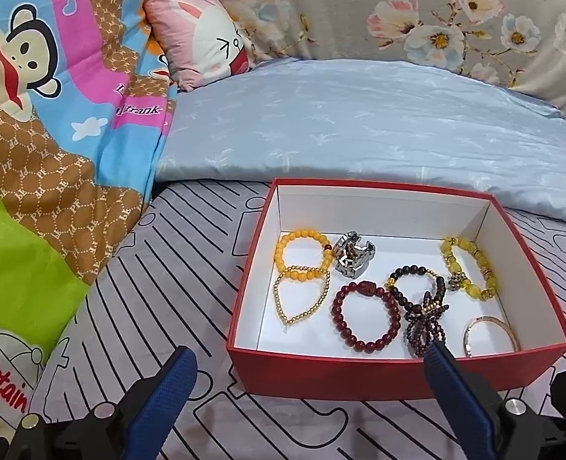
Operator: Calculate the distance from the pink pillow @ (x=204, y=39) to the light blue quilt @ (x=382, y=127).
Robot: about 614 mm
Operator: Along the optical axis, what's the offset from the red open box @ (x=396, y=376) to the light blue quilt @ (x=382, y=127)?
Robot: about 328 mm
Operator: Quick one: the pink pillow @ (x=204, y=39) nearer the lens than the point at (x=529, y=220)? Write 1 for yes and 0 for no.
Robot: 0
Operator: From where this photo was taken, how far away is the point at (x=375, y=330)?
Robot: about 221 mm
Operator: Which is further off, the point at (x=410, y=202) or the point at (x=432, y=173)?
Robot: the point at (x=432, y=173)
